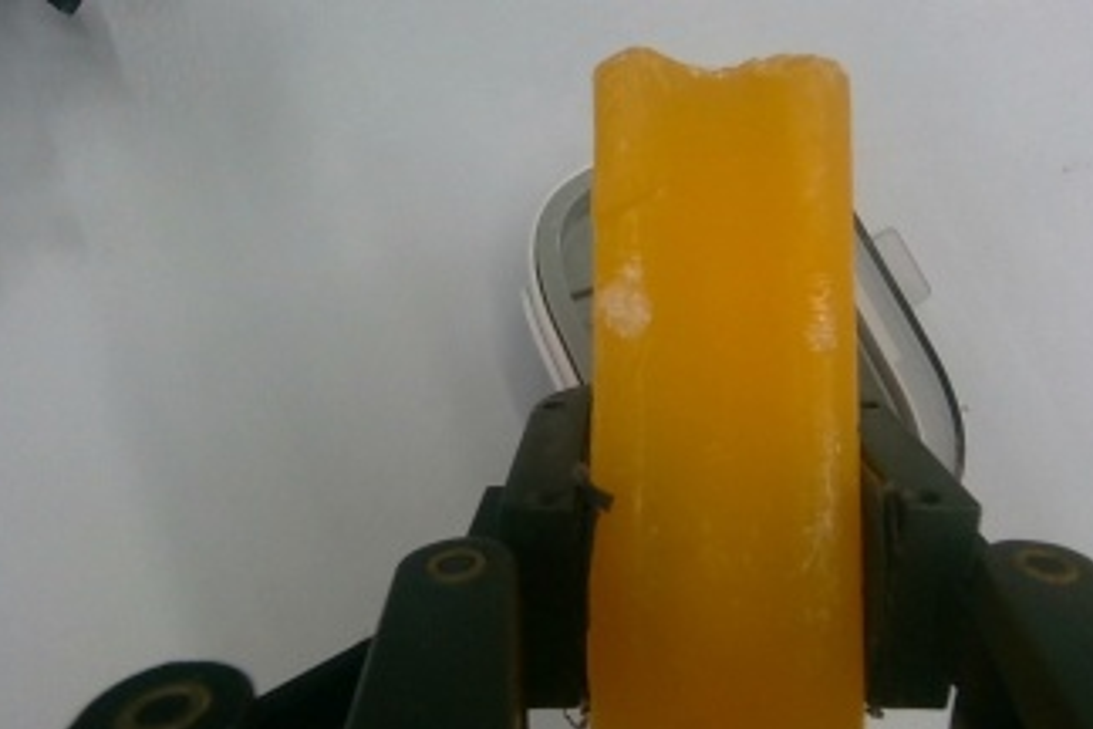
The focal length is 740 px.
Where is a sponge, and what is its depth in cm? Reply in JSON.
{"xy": [723, 423], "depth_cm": 8.0}
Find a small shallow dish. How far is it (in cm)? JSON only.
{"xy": [915, 345], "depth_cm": 17.1}
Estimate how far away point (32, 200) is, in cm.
22.9
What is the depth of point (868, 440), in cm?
8.7
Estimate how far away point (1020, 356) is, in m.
0.243
